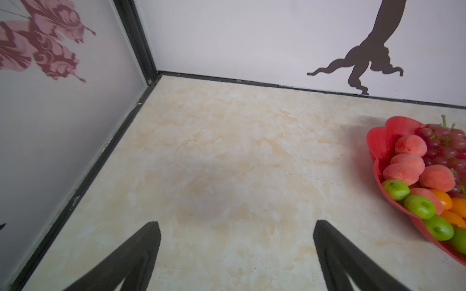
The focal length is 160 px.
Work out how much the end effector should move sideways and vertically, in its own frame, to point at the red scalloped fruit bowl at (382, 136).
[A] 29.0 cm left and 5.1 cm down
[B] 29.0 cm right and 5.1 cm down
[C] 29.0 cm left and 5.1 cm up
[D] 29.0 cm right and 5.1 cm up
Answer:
[B] 29.0 cm right and 5.1 cm down
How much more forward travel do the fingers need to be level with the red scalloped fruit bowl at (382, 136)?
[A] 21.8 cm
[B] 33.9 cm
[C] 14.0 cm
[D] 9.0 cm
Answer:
[A] 21.8 cm
